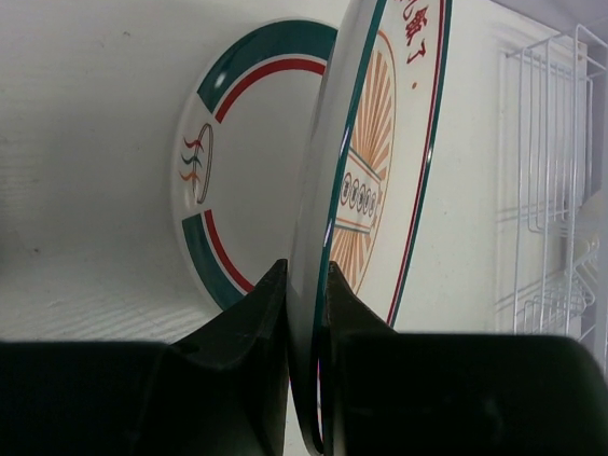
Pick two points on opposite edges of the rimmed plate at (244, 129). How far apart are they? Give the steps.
Physical size ≈ 15.4 cm
Opposite edges: (209, 300), (269, 23)
Apparent size = √((269 − 209)² + (300 − 23)²) = 283 px
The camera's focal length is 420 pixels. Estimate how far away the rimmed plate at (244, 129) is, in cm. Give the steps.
Depth = focal length × physical size ÷ apparent size = 420 × 15.4 ÷ 283 = 22.9 cm
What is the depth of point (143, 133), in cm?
20.6
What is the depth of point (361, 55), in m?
0.099
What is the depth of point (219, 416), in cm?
5.4
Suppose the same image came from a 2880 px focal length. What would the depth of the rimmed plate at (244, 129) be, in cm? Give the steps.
Depth = focal length × physical size ÷ apparent size = 2880 × 15.4 ÷ 283 = 156.7 cm
